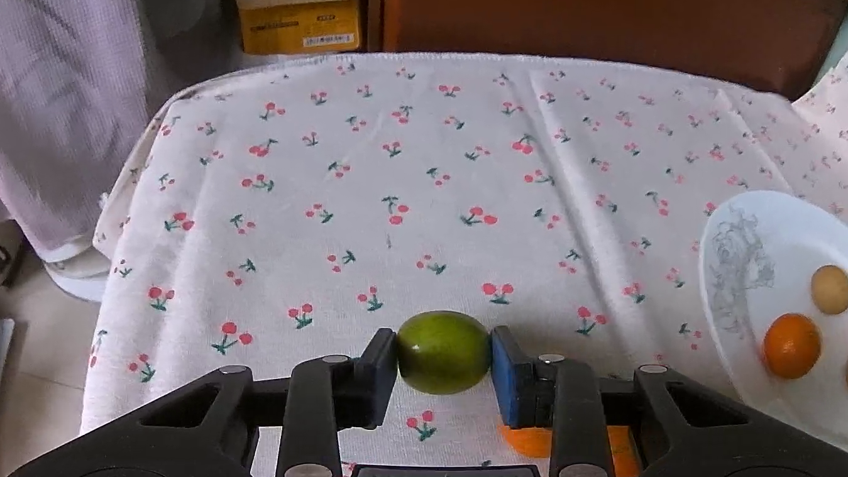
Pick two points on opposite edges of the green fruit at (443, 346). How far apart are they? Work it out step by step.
True size ≈ 2.8 cm
Edges: (443, 311), (443, 394)
Size in the image = 394 − 311 = 83 px
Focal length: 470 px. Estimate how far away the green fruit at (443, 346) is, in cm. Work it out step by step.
Distance = focal length × true size / size in the image = 470 × 2.8 / 83 = 15.9 cm
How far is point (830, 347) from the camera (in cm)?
19.0
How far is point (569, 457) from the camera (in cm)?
6.4
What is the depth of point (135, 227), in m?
0.203
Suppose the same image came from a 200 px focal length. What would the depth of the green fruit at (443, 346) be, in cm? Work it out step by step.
Distance = focal length × true size / size in the image = 200 × 2.8 / 83 = 6.7 cm
